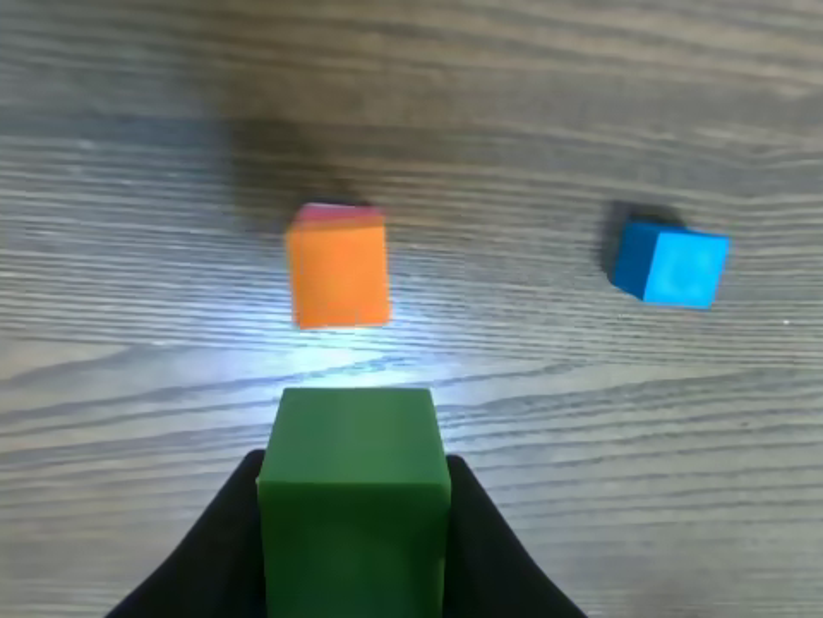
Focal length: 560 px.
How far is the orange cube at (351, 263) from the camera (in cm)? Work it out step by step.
Real size ~ 2.8 cm
Edges: (290, 267), (386, 261)
Apparent size = sqrt((386 - 290)**2 + (267 - 261)**2) = 96 px
Depth = focal length * real size / apparent size = 560 * 2.8 / 96 = 16.3 cm
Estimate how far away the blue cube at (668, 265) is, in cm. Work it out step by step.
Real size ~ 2.8 cm
Edges: (660, 304), (677, 226)
Apparent size = sqrt((677 - 660)**2 + (304 - 226)**2) = 80 px
Depth = focal length * real size / apparent size = 560 * 2.8 / 80 = 19.6 cm
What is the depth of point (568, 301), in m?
0.230
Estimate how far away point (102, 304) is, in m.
0.228
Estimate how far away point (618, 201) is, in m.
0.218
